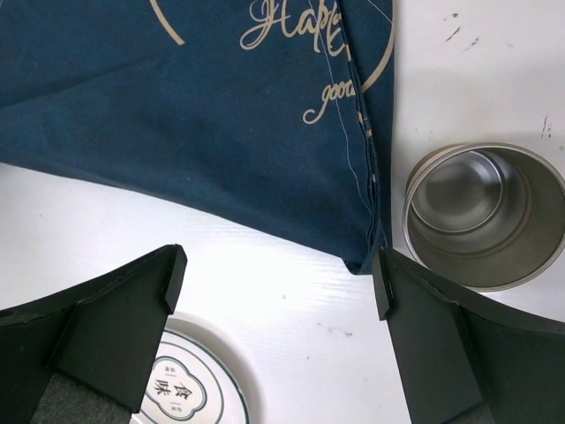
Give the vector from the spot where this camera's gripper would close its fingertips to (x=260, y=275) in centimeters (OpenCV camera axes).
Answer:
(-2.0, 3.9, 15.7)

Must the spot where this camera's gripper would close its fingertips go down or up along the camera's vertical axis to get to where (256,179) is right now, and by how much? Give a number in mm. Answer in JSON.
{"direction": "up", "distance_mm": 43}

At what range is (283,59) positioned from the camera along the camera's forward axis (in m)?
0.257

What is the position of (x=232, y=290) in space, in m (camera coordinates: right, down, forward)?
(-0.053, 0.074, 0.318)

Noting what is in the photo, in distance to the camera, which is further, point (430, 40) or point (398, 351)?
point (430, 40)

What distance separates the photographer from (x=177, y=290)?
5.89 inches

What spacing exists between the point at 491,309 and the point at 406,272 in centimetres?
3.4

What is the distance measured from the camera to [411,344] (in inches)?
4.27

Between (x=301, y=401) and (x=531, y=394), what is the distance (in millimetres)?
309

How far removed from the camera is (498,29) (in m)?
0.220

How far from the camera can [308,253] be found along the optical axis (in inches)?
11.40

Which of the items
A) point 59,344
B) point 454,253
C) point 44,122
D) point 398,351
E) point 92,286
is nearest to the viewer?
point 59,344

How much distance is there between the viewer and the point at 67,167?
31.4cm

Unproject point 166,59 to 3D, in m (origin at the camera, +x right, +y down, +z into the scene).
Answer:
(-0.101, -0.122, 0.281)

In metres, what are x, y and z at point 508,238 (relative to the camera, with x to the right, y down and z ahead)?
(0.135, 0.018, 0.211)

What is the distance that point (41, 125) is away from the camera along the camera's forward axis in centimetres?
32.1

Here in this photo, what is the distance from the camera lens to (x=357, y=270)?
0.832 ft

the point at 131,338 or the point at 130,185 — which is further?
the point at 130,185

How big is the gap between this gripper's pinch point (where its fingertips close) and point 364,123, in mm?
126

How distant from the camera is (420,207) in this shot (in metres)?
0.255

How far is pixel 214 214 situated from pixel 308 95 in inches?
4.63

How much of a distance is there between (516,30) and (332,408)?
0.332 metres

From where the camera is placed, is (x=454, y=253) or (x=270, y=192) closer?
(x=454, y=253)

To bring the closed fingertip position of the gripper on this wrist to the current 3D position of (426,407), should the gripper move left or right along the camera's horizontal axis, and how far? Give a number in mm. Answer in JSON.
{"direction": "right", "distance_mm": 44}

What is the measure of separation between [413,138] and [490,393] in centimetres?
20.7

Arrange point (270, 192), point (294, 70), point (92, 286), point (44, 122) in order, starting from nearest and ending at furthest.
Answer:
point (92, 286)
point (294, 70)
point (270, 192)
point (44, 122)

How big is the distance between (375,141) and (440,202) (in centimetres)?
6.5
